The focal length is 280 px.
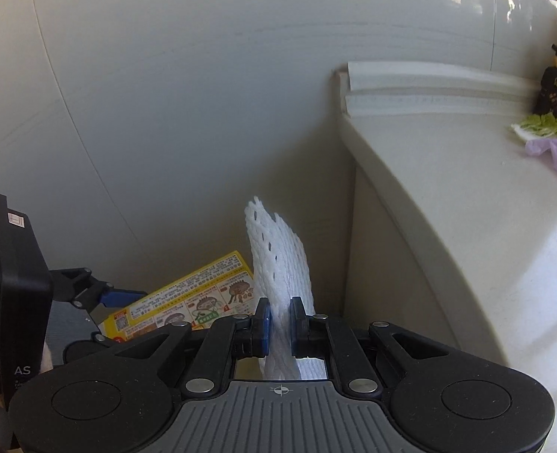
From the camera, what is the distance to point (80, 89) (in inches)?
9.49

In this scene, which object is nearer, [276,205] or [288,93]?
[288,93]

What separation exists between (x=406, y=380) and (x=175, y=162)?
347mm

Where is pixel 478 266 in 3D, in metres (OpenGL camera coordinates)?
(0.125, -0.024, -0.141)

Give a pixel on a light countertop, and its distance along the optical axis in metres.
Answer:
(449, 174), 0.209 metres

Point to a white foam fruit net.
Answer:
(278,260)

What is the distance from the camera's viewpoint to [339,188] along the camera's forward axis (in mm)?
406

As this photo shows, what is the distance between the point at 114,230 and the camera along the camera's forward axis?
1.274 feet

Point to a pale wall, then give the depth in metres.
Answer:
(169, 110), 0.290 metres

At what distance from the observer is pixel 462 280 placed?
0.458 feet

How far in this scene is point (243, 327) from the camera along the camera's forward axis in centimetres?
9.3

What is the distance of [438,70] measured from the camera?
0.283 m

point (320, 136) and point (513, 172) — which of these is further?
point (320, 136)

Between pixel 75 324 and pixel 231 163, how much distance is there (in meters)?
0.262

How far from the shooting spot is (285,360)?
4.53 inches

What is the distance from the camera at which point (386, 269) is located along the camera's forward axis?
0.322m

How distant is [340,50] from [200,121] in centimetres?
18.5

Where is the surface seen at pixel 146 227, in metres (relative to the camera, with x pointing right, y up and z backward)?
(-0.203, -0.001, -0.397)

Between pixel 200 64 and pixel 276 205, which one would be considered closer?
pixel 200 64

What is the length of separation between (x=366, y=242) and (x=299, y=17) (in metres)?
0.305
